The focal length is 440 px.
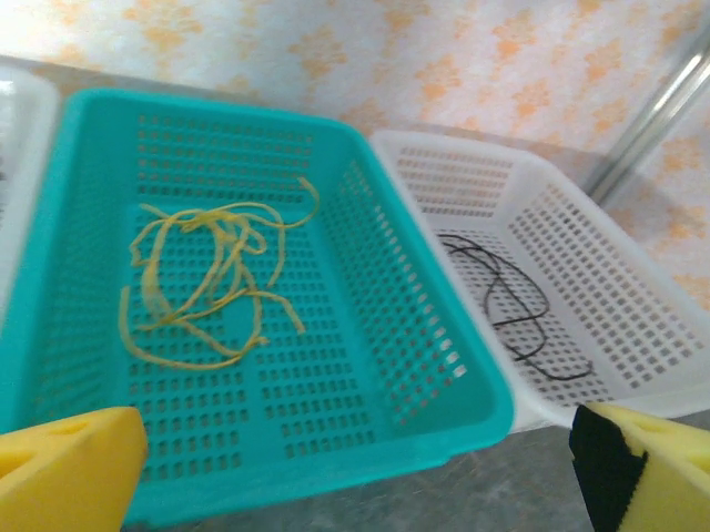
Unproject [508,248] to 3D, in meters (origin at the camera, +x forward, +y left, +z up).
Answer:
(0.570, -0.208, 0.024)

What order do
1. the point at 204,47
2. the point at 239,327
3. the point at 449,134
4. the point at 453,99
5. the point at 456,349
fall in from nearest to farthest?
the point at 456,349 → the point at 239,327 → the point at 204,47 → the point at 453,99 → the point at 449,134

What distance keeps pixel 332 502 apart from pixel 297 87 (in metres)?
0.38

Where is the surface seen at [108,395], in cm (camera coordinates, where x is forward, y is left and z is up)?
(28.5, 15.9, -8.4)

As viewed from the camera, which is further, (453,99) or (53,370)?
(453,99)

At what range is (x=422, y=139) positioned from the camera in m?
0.49

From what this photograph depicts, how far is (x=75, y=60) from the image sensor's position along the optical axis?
14.83 inches

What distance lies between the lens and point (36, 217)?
249 mm

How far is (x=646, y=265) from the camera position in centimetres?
44.0

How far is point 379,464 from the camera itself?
0.673ft

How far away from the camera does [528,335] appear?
0.46 metres

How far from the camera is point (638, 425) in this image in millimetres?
78

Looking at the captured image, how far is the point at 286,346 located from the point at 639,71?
1.883ft

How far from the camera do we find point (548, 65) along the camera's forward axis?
51.9cm

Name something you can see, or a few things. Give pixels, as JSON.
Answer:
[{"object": "black cable", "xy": [516, 297]}, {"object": "yellow cable", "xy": [212, 278]}]

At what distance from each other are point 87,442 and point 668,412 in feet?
1.13

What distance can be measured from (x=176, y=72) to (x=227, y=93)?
0.05 meters

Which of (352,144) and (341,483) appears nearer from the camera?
(341,483)
